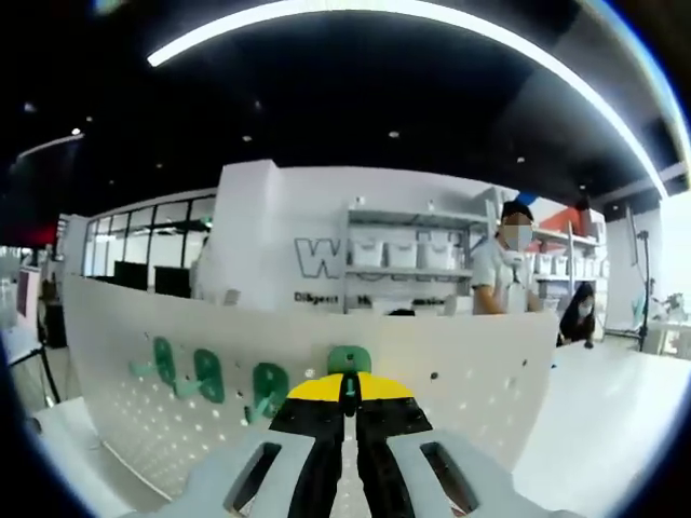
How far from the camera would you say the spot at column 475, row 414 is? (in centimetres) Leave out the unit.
12.2
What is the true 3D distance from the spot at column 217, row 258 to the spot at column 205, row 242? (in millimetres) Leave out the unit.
249
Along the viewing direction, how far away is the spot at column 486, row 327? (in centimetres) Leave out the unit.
12.7
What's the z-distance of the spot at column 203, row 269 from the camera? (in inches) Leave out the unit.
89.6
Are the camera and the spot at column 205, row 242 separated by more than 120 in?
No.
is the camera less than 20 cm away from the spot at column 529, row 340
Yes.
